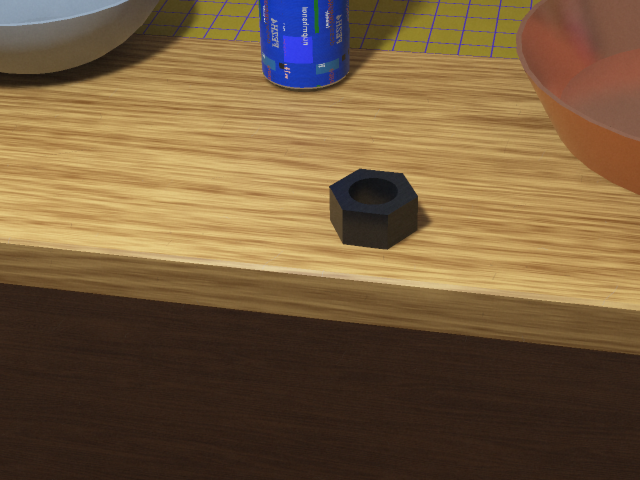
Operator: The nut near x=373, y=219 is how far from the camera?
Robot: 23.0 inches
Operator: In terms of distance from the camera, by what margin does the point at x=30, y=415 exceed the point at x=48, y=121?
Robot: 30.1 inches
Operator: Compute the depth of the point at x=614, y=110 in camera coordinates.
Robot: 27.2 inches
Operator: From this vantage point, how far off is the point at x=30, y=33?
Robot: 27.1 inches
Operator: What is the depth value of the point at x=102, y=40?
Robot: 28.3 inches
Operator: Estimate depth: the point at x=579, y=87.
Robot: 28.1 inches
Operator: What depth does the camera see the point at x=568, y=146 at?
Robot: 25.9 inches
Operator: What distance separates the point at x=568, y=146 from the nut near x=373, y=219?
Robot: 5.4 inches
